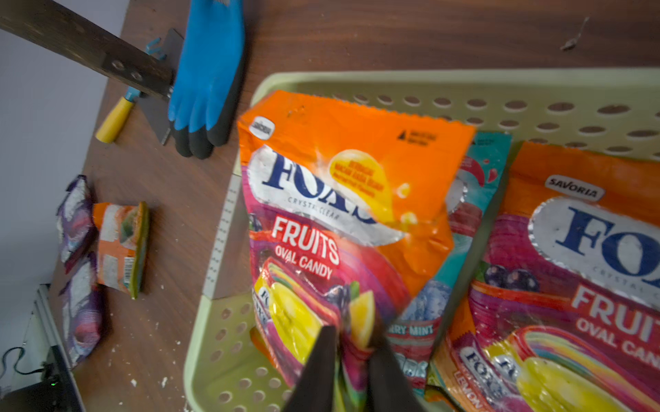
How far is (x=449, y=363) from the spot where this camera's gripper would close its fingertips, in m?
0.09

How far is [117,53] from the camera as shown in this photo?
0.32m

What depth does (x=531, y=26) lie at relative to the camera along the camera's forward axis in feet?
0.54

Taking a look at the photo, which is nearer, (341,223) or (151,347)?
(341,223)

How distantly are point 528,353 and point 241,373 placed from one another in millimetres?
185

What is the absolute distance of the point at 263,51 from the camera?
286 mm

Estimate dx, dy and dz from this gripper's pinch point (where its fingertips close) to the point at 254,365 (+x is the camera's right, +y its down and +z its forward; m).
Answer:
(-0.067, 0.065, 0.085)

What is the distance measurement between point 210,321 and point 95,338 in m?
0.39

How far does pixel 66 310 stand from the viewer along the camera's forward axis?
40.5 centimetres

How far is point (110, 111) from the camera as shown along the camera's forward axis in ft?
1.59

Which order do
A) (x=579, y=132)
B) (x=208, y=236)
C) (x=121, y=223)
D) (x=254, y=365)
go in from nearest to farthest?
(x=579, y=132), (x=254, y=365), (x=208, y=236), (x=121, y=223)

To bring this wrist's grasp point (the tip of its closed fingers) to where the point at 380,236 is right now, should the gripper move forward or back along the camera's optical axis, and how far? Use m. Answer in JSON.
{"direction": "back", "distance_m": 0.019}

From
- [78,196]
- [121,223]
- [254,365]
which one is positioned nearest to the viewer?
[254,365]

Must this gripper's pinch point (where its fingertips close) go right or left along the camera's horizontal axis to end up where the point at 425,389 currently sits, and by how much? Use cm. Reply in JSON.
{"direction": "right", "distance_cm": 5.3}

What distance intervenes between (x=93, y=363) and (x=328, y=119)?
572mm

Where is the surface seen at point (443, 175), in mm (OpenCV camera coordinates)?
(31, -9, 68)

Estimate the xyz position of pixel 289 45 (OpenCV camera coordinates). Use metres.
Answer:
(-0.058, -0.175, 0.267)

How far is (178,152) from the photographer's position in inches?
13.62

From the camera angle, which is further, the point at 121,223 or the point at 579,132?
the point at 121,223

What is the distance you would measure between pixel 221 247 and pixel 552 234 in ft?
0.64

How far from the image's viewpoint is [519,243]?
12.9 centimetres

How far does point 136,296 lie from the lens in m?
0.34

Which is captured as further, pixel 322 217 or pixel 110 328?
pixel 110 328

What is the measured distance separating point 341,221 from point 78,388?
2.015 feet

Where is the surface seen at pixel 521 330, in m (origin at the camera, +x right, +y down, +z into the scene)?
(0.097, 0.061, 0.122)

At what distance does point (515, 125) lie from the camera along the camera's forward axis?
117mm
